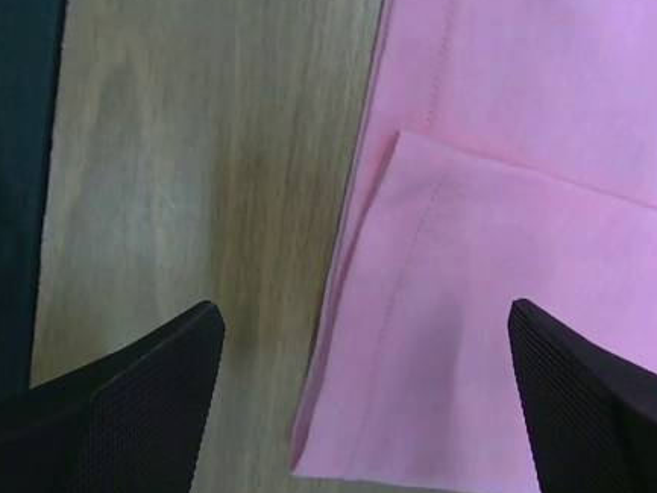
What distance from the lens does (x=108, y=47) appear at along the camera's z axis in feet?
0.543

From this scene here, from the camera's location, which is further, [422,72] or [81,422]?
[422,72]

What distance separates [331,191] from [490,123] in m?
0.051

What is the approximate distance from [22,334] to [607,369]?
0.522 ft

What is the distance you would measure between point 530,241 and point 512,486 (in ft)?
0.276

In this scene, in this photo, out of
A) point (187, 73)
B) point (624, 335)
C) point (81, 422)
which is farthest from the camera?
point (624, 335)

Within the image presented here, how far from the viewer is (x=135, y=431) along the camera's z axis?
104 millimetres

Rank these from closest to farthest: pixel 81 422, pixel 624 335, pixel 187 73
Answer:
pixel 81 422, pixel 187 73, pixel 624 335

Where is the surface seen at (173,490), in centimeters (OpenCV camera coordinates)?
(-3.0, 4.8, 12.0)

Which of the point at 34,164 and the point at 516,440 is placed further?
the point at 516,440

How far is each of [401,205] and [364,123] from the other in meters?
0.026

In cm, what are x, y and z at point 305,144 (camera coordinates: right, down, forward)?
(-0.6, -2.9, 17.3)

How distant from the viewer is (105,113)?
169 mm

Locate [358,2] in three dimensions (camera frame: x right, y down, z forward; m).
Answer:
(0.009, -0.068, 0.165)

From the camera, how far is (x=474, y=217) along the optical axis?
7.04 inches

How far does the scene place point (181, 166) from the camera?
17.3 cm

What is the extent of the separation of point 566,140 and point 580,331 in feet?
0.203

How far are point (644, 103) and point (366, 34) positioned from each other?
3.43 inches

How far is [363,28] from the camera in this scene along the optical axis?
166 millimetres

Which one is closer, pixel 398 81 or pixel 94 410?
pixel 94 410

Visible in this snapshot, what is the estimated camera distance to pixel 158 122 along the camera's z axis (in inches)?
6.69

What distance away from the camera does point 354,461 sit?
0.192 meters

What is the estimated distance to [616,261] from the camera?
0.602 feet
